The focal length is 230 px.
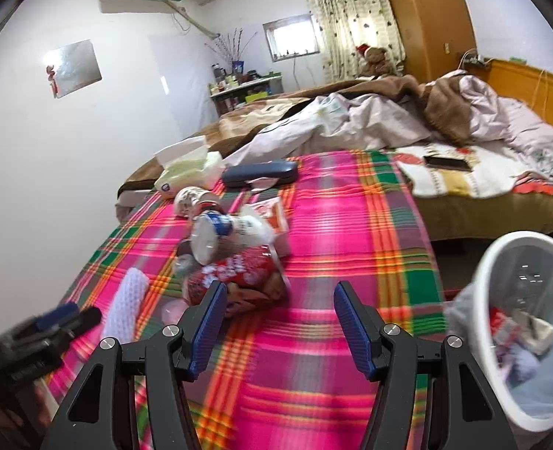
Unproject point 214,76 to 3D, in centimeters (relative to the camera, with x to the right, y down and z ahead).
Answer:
(-71.3, -171.4, 215.8)

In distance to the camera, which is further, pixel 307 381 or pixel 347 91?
pixel 347 91

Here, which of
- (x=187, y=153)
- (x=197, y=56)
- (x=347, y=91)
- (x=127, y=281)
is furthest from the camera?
(x=197, y=56)

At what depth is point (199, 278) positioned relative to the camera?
18.1 cm

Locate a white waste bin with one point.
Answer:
(486, 265)

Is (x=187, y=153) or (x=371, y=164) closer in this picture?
(x=371, y=164)

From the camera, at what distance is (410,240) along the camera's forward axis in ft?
0.703

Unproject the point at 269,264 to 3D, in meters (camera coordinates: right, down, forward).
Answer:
(-0.006, 0.031, 0.176)

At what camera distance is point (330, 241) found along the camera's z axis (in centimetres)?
24.6

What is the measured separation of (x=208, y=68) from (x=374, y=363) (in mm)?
2781

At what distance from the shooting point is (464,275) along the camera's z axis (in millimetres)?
532

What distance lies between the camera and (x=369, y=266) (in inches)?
8.05

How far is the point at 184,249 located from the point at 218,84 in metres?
2.531

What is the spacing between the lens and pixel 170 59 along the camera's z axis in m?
1.505

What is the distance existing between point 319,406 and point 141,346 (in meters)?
0.124

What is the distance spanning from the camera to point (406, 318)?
0.153 metres

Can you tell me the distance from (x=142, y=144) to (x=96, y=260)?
1395mm

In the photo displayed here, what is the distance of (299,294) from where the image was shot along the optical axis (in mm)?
202
